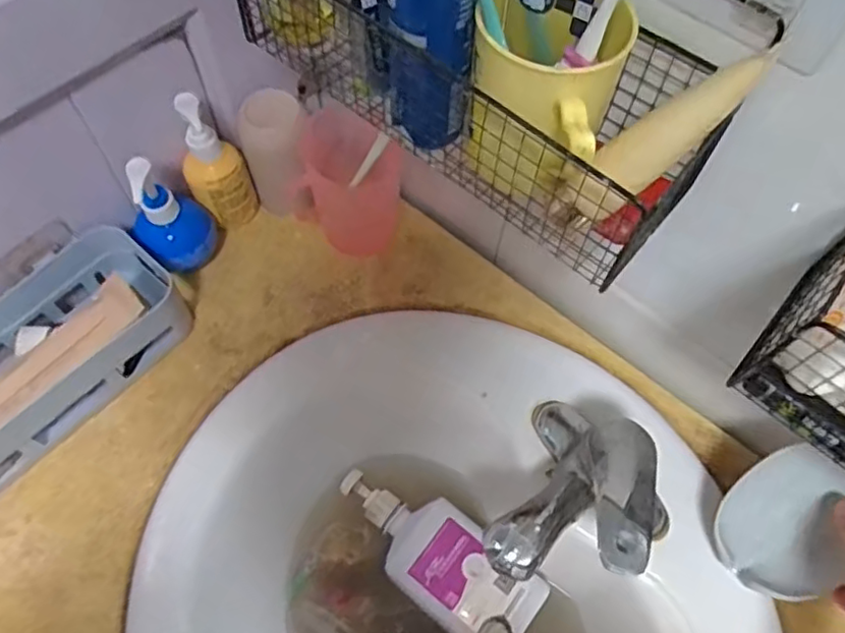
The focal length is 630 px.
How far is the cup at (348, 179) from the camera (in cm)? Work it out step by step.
Endpoints: (348, 109), (348, 255)
Real size ≈ 13.3 cm
Apparent size = 255 - 109 = 146 px
Distance = focal length × real size / apparent size = 630 × 13.3 / 146 = 57.4 cm
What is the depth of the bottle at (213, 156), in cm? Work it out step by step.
Endpoints: (176, 95), (242, 225)
Real size ≈ 12.9 cm
Apparent size = √((242 - 176)² + (225 - 95)²) = 146 px
Distance = focal length × real size / apparent size = 630 × 12.9 / 146 = 55.7 cm
